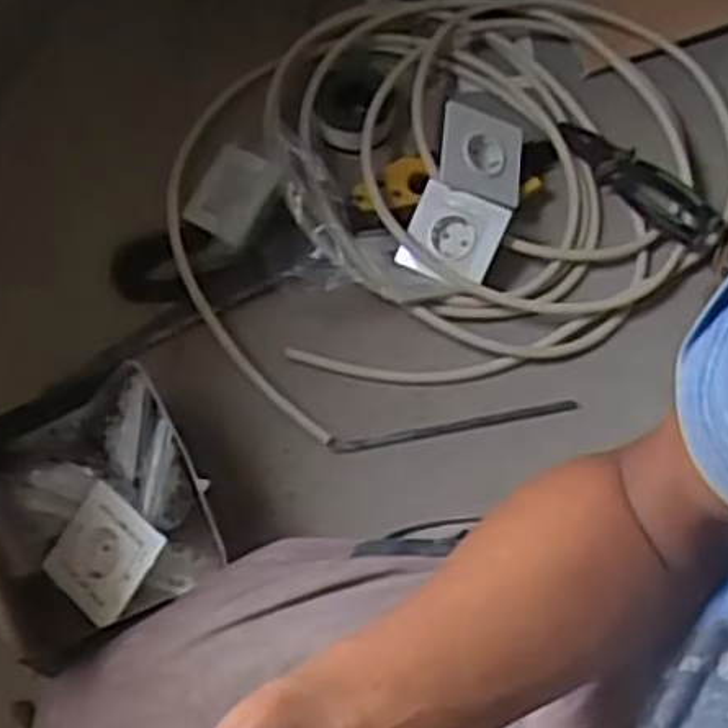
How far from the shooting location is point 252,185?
94.1cm

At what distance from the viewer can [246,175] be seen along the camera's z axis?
3.165 feet

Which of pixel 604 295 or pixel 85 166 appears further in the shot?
pixel 85 166

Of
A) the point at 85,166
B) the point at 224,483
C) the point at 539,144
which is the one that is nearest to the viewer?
the point at 224,483

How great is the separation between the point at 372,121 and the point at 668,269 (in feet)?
1.076

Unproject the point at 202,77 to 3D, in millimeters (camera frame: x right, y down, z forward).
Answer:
(-168, -297, 1025)

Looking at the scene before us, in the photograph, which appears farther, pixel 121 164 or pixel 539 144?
pixel 121 164

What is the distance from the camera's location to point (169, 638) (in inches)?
26.15

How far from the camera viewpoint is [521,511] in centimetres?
44.0

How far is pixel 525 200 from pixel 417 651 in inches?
26.64

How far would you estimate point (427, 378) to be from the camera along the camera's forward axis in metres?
0.925

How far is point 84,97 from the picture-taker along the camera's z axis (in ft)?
3.427

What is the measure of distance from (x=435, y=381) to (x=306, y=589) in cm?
33.8

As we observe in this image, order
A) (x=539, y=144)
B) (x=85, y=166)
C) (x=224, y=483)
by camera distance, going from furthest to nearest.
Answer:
(x=85, y=166) > (x=539, y=144) > (x=224, y=483)

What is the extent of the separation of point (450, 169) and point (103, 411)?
1.279ft

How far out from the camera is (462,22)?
41.99 inches

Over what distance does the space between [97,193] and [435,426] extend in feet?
1.882

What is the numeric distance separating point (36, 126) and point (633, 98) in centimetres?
64.7

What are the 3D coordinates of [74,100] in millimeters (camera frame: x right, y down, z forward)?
(-307, -279, 1048)

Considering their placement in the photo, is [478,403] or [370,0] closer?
[478,403]

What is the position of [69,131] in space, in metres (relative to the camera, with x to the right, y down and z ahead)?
(-0.330, -0.260, 1.107)

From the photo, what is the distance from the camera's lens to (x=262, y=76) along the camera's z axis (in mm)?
1059

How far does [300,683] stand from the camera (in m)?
0.359
